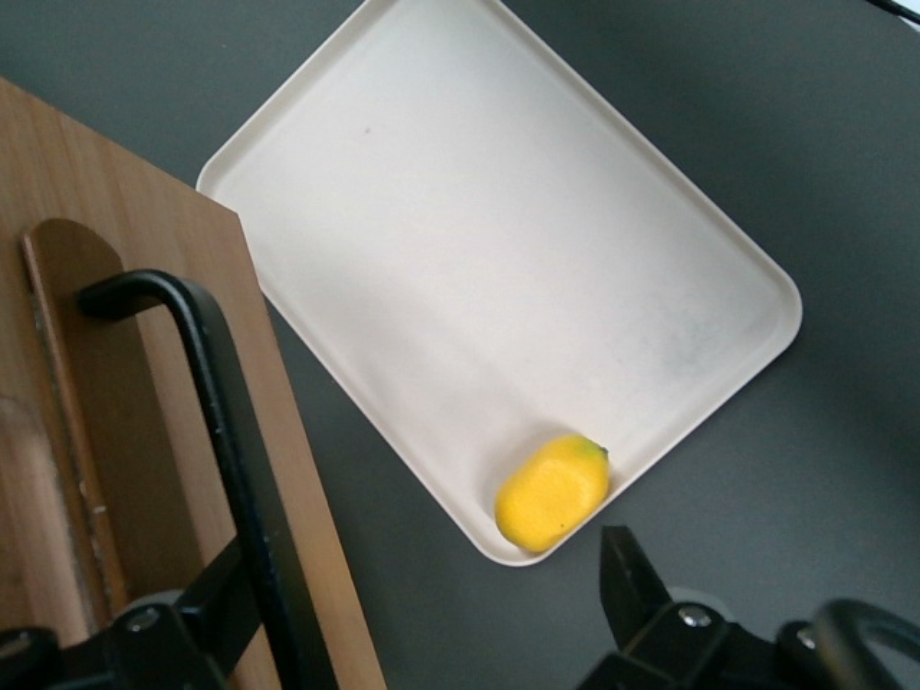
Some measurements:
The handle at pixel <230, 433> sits 0.063 m from the gripper's fingertips.
